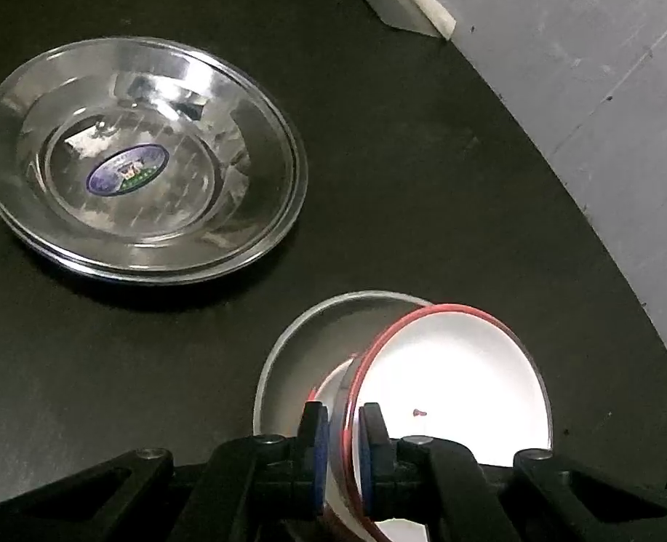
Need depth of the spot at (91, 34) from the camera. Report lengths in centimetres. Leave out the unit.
31.3
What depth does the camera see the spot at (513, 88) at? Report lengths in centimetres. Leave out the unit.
48.9
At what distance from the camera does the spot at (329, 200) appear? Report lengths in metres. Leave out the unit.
0.319
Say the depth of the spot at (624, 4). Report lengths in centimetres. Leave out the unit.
37.5
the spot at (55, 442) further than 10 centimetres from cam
yes
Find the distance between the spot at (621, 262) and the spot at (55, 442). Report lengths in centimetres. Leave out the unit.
44.5
